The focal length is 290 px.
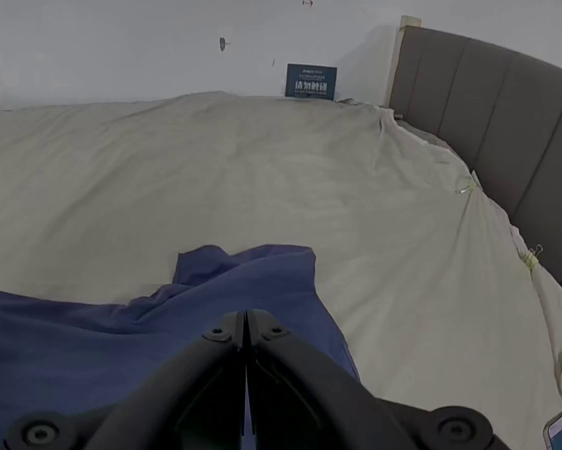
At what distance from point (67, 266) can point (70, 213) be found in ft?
0.372

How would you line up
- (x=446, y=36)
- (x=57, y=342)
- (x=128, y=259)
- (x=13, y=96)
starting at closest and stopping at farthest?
(x=57, y=342), (x=128, y=259), (x=446, y=36), (x=13, y=96)

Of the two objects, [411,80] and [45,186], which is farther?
[411,80]

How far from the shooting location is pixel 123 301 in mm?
288

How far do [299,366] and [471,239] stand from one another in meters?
0.431

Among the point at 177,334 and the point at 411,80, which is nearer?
the point at 177,334

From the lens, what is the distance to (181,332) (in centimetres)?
26.5

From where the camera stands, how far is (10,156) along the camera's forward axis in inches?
18.53

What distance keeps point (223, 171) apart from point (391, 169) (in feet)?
1.064

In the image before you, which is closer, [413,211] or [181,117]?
[413,211]

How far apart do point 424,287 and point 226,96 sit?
78.6 cm

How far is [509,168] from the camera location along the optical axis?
17.19 inches

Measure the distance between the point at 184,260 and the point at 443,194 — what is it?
0.453 m

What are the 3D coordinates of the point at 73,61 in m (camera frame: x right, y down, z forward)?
(-0.722, -0.556, 0.734)

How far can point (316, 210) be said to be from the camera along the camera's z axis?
17.33 inches

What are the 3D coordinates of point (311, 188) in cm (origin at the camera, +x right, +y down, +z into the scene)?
(5.1, -6.0, 48.3)

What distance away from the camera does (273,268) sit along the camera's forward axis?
0.321 meters

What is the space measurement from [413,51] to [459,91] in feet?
0.863

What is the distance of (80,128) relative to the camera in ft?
1.996

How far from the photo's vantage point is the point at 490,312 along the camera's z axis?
30.5cm

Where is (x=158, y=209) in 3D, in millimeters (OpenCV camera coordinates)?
(-181, -21, 409)

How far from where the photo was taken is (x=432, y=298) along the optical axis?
321 millimetres

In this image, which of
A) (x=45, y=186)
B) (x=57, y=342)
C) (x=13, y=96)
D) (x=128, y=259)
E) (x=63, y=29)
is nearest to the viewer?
(x=57, y=342)
